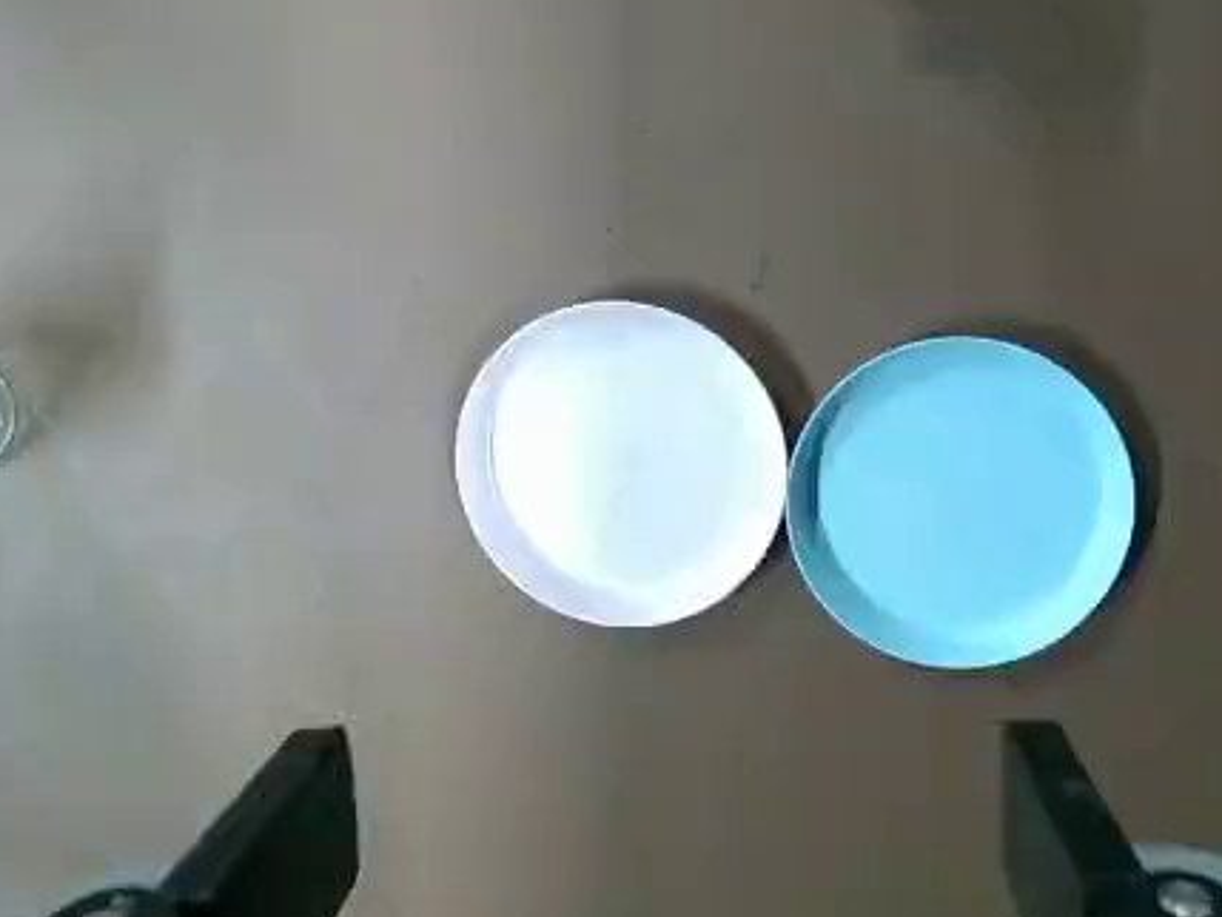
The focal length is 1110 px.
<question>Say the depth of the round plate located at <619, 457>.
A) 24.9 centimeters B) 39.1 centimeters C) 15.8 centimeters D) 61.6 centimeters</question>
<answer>D)</answer>
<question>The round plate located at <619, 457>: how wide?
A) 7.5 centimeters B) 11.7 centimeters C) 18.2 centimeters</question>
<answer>C)</answer>
